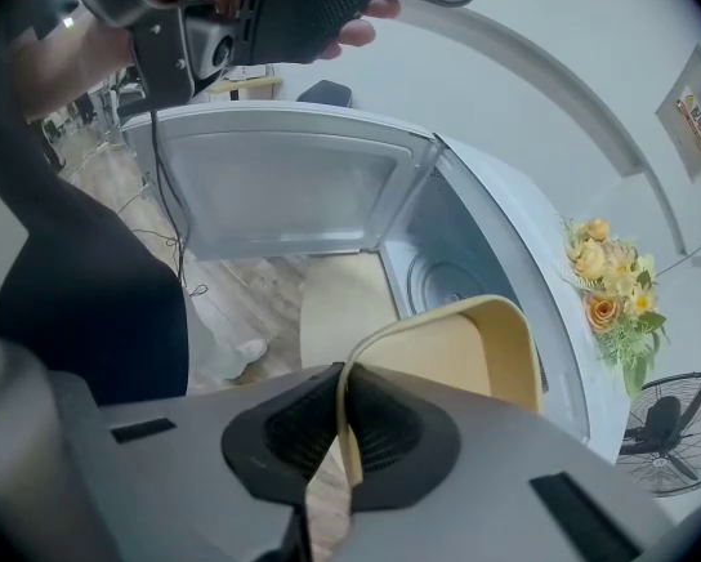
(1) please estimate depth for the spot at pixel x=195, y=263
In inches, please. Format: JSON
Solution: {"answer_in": 38.0}
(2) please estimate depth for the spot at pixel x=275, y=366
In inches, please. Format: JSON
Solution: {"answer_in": 34.6}
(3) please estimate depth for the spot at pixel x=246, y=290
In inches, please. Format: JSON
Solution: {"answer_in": 39.0}
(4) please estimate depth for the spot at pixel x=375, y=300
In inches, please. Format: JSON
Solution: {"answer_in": 14.3}
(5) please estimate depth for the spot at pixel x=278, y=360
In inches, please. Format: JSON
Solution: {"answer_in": 35.3}
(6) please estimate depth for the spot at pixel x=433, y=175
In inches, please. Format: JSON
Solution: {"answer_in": 9.5}
